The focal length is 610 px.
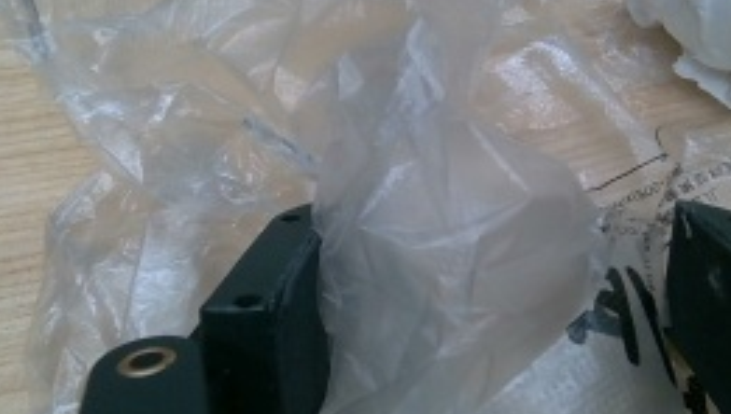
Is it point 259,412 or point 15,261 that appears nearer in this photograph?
point 259,412

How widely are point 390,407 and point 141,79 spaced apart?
86mm

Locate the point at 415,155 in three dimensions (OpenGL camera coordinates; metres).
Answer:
(0.009, 0.009, -0.104)

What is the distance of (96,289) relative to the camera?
0.330ft

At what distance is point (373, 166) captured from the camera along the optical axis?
103 millimetres

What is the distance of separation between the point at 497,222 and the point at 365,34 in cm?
5.7

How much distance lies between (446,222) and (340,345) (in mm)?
25

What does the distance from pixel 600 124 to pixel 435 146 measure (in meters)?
0.032

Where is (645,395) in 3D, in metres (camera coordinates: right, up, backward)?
(0.040, -0.027, -0.082)

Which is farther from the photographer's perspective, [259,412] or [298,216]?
[298,216]

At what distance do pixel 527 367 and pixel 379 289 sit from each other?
25 mm

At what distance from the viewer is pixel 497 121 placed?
0.377 ft

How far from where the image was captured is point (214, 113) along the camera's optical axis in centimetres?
12.1

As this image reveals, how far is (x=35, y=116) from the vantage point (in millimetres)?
143

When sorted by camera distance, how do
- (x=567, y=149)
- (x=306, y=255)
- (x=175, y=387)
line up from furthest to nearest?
(x=567, y=149)
(x=306, y=255)
(x=175, y=387)

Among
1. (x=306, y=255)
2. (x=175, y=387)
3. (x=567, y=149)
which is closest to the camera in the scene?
(x=175, y=387)

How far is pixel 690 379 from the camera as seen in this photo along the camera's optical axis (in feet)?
0.276

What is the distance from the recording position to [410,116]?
0.358 ft

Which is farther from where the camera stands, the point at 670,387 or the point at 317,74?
the point at 317,74

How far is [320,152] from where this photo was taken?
0.110m

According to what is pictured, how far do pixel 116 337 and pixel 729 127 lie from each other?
11.1cm

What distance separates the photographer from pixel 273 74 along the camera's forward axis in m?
0.127

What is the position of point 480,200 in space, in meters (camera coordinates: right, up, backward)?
(0.019, 0.001, -0.100)
